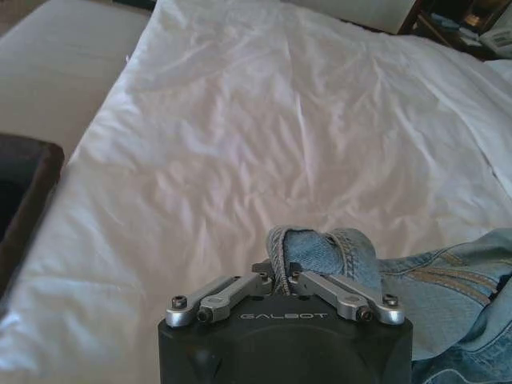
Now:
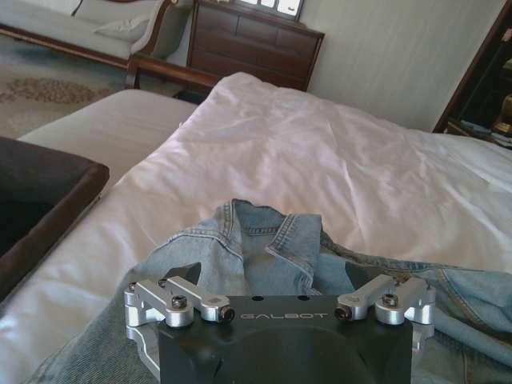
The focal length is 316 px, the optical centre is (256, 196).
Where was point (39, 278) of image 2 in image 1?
[27, 275]
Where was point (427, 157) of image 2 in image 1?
[385, 73]
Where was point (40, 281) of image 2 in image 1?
[29, 278]
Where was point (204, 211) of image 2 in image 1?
[163, 178]
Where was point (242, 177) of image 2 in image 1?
[195, 130]
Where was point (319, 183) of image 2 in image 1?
[271, 127]
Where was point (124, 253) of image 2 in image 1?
[94, 238]
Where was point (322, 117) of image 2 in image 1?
[279, 33]
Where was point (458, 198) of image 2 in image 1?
[404, 124]
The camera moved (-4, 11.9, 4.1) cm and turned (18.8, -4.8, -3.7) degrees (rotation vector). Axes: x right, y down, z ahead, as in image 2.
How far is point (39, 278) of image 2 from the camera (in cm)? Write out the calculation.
In image 1: (27, 275)
Lens distortion: small
Corrected for the turn = (27, 275) rotated by (-18.8, 4.8, 3.7) degrees = (29, 374)
Parallax in y = 374 - 278 = 96 px
Pixels from centre = 374 - 196 = 178 px
Depth = (focal length * move down - pixels from centre * move ahead) / parallax = (316 * 11.9 - 178 * 4.1) / 96 = (3760.4 - 729.8) / 96 = 3030.6 / 96 = 31.6 cm
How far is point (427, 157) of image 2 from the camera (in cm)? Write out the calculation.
In image 1: (385, 73)
Lens distortion: small
Corrected for the turn = (385, 73) rotated by (-18.8, 4.8, 3.7) degrees = (412, 189)
Parallax in y = 189 - 157 = 32 px
Pixels from centre = 189 - 196 = -7 px
Depth = (focal length * move down - pixels from centre * move ahead) / parallax = (316 * 11.9 - (-7) * 4.1) / 32 = (3760.4 - (-28.7)) / 32 = 3789.1 / 32 = 118.4 cm
